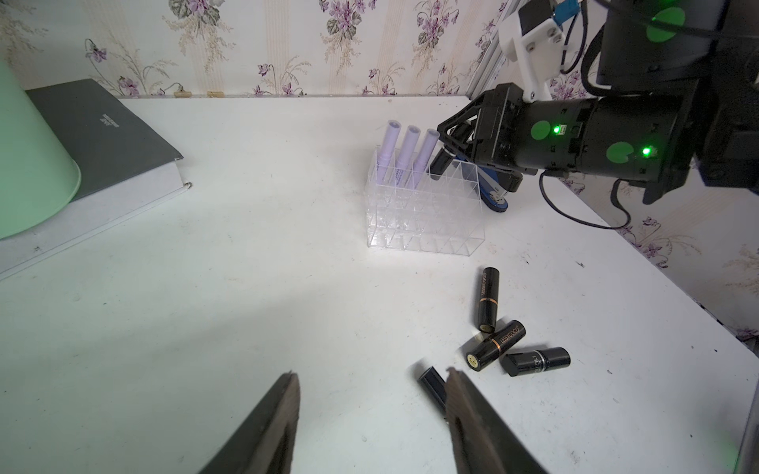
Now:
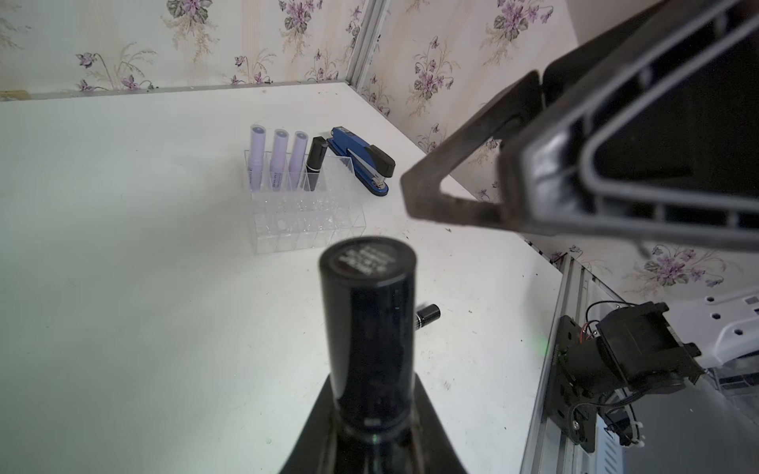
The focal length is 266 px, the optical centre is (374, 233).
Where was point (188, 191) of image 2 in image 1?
[320, 180]
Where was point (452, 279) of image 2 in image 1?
[584, 323]
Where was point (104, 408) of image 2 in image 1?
[237, 351]
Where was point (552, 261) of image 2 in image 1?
[740, 338]
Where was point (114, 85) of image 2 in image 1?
[277, 90]
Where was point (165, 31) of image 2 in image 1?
[321, 46]
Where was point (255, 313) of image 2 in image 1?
[364, 302]
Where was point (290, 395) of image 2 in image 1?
[389, 399]
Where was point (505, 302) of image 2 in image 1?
[663, 374]
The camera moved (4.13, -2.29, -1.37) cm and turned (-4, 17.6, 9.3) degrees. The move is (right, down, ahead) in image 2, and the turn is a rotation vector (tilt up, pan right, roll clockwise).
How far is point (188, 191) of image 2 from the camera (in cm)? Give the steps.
In image 1: (320, 180)
Lens distortion: small
Without the rotation = (320, 180) rotated by (4, -17.6, -9.3) degrees = (213, 170)
Disparity in x = 213 - 188 = 25 px
Pixels from centre = 213 - 374 = -161 px
Depth = (focal length * move right - pixels from centre * move ahead) / disparity = (266 * 4.13 - (-161) * (-1.37)) / 25 = (1098.58 - 220.57) / 25 = 878.01 / 25 = 35.1 cm
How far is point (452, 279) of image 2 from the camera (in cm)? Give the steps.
In image 1: (584, 323)
Lens distortion: small
Without the rotation = (584, 323) rotated by (4, -17.6, -9.3) degrees = (480, 267)
Disparity in x = 480 - 452 = 28 px
Pixels from centre = 480 - 374 = 106 px
Depth = (focal length * move right - pixels from centre * move ahead) / disparity = (266 * 4.13 - 106 * (-1.37)) / 28 = (1098.58 - (-145.22)) / 28 = 1243.8 / 28 = 44.4 cm
